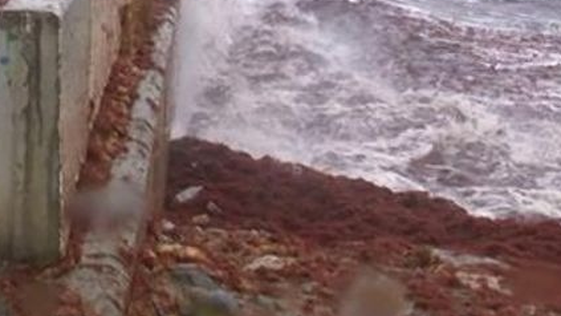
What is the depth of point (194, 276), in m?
4.477
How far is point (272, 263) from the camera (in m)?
4.895
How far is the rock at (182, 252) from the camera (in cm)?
475.0
